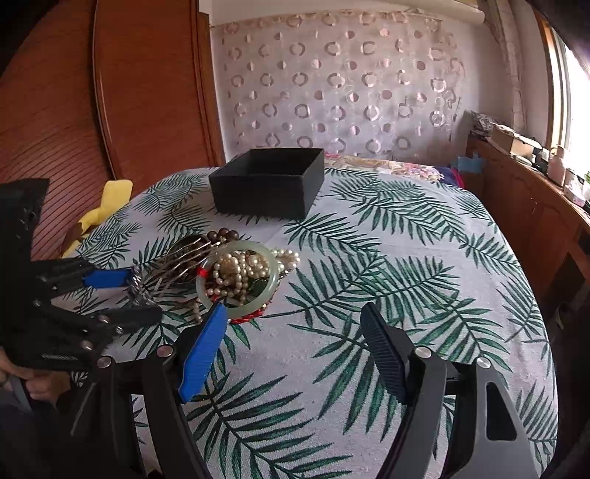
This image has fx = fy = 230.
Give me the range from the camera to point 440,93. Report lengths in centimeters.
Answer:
130.3 centimeters.
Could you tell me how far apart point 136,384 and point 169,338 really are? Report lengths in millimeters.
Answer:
110 millimeters.
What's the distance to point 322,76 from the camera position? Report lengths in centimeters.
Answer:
157.7 centimeters.
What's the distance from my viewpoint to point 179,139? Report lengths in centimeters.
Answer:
104.1 centimeters.
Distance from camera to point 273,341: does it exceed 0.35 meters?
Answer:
No.
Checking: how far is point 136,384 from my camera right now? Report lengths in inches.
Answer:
2.2 inches.
